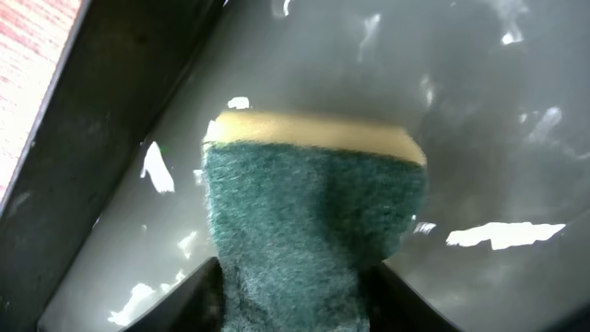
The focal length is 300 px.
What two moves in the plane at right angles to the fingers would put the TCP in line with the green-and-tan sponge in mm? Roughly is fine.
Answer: 6 millimeters right and 38 millimeters up.
